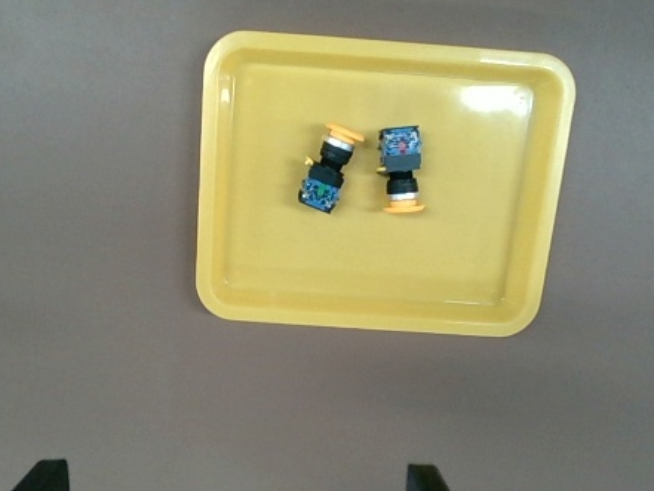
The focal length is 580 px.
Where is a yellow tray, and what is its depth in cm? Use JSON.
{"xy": [264, 266], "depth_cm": 57.3}
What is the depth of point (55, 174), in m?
0.552
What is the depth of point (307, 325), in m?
0.583
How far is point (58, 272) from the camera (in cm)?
57.3
